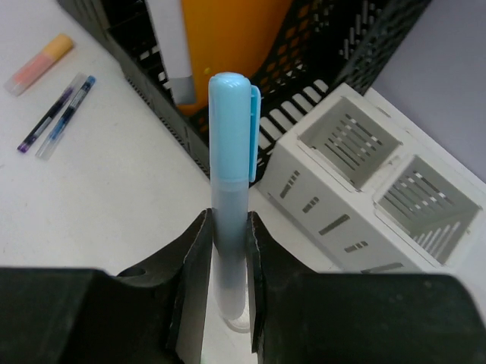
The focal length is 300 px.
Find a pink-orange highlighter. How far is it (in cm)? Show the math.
Position in the image: (61, 45)
Edge pixels: (9, 91), (69, 37)
Size in the image = √((69 - 9)² + (91 - 37)²) = 81 px
True size ≈ 11.6 cm
Distance from the camera = focal length × true size / size in the image = 300 × 11.6 / 81 = 43.0 cm
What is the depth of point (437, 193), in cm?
29.2
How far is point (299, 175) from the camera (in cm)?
28.9
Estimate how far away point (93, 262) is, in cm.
34.7
